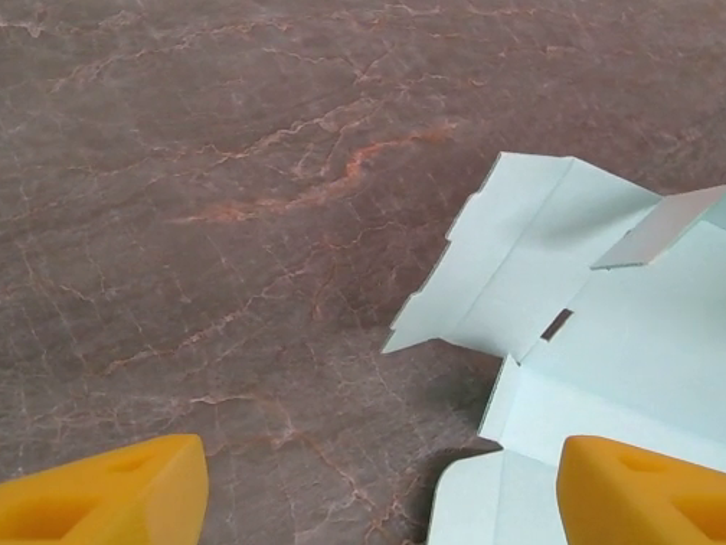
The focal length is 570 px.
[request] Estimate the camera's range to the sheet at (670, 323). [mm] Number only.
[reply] 249
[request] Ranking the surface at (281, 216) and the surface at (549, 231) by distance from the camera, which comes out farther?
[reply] surface at (281, 216)
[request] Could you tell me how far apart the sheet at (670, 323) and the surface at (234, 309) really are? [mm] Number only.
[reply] 192
